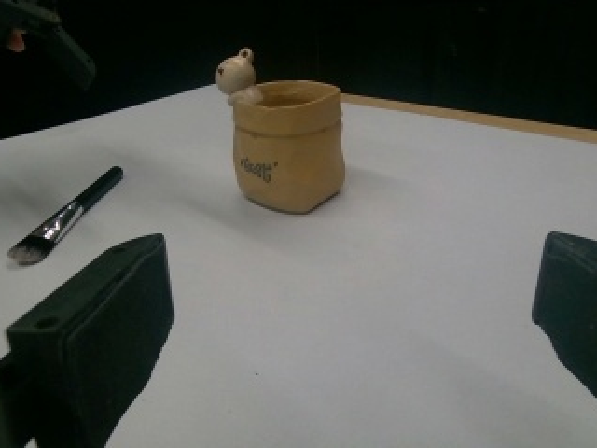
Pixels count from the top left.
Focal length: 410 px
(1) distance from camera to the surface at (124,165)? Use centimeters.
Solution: ~41.1 centimeters
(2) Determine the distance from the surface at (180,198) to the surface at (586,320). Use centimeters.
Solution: ~30.4 centimeters
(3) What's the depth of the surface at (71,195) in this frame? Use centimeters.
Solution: ~35.9 centimeters
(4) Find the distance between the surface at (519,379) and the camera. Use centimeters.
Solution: ~16.3 centimeters
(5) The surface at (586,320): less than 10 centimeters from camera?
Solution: yes
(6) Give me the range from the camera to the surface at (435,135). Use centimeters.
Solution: ~41.2 centimeters
